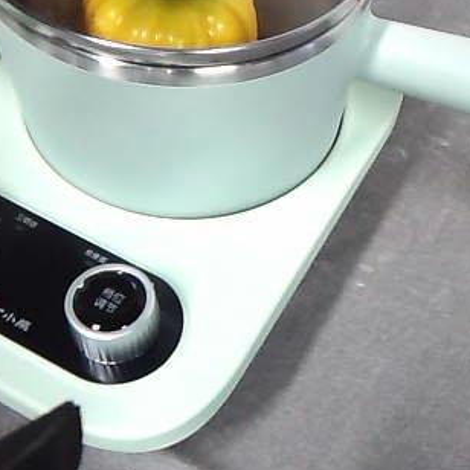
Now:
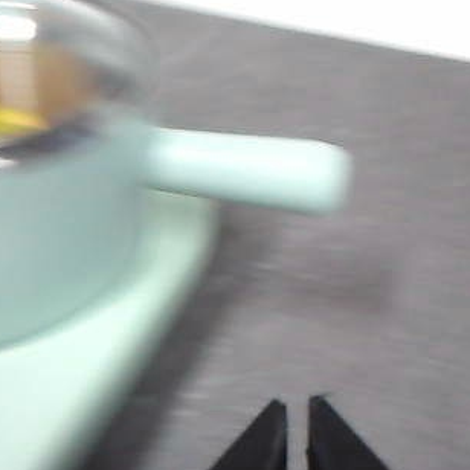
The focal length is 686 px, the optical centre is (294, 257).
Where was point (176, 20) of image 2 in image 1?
out of view
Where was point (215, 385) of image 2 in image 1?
[384, 261]
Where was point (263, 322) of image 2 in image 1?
[433, 204]
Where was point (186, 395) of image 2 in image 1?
[357, 267]
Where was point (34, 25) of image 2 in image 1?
out of view
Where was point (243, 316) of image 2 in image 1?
[415, 195]
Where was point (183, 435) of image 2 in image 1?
[352, 304]
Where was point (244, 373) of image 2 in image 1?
[411, 253]
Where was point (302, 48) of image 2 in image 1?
out of view
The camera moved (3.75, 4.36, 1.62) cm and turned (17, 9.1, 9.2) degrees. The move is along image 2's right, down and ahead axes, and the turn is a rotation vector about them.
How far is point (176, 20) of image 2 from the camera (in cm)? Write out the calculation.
In image 1: out of view, so can't triangulate
Estimated depth: about 69.8 cm
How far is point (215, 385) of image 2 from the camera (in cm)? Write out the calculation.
In image 1: (384, 261)
Lens distortion: small
Corrected for the turn = (384, 261) rotated by (-17, -9.1, -9.2) degrees = (292, 463)
Parallax in y = 463 - 385 = 78 px
Pixels from centre = 463 - 257 = 206 px
Depth = (focal length * move down - pixels from centre * move ahead) / parallax = (686 * 4.36 - 206 * 1.62) / 78 = (2990.96 - 333.72) / 78 = 2657.24 / 78 = 34.1 cm
